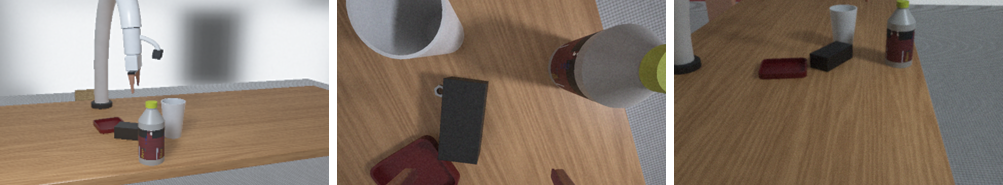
The bottle at column 623, row 66 and the nut at column 437, row 90 differ in depth, and the closer of them is the bottle.
In camera coordinates, the box at column 462, row 119 has a depth of 23 centimetres.
The nut at column 437, row 90 lies at a distance from the spot at column 636, row 78 of about 23 centimetres.
The spot at column 607, row 113 appears at a camera distance of 27 centimetres.
The cup at column 404, row 22 and the box at column 462, row 119 are 13 centimetres apart.
Of the cup at column 404, row 22 and the tray at column 427, row 169, the camera is closer to the cup.
